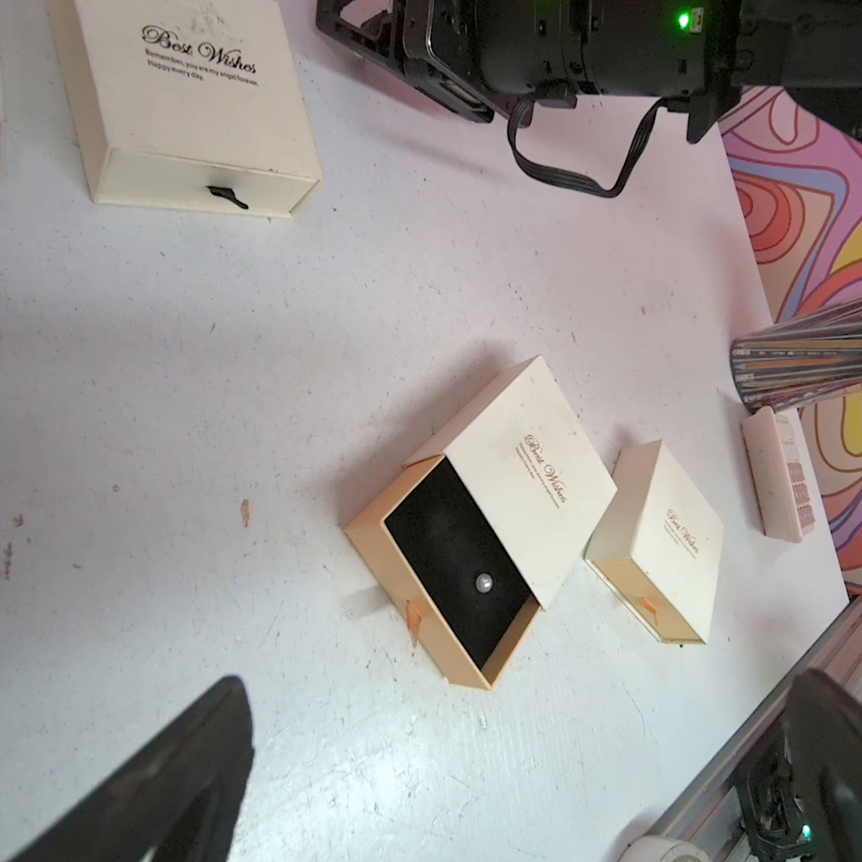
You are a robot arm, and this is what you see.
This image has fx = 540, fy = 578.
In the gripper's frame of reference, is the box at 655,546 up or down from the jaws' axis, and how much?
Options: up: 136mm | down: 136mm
down: 136mm

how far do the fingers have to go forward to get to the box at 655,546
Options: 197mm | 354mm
197mm

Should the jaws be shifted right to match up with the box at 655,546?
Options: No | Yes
Yes

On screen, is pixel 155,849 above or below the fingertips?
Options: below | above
below

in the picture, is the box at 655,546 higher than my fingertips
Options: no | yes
yes

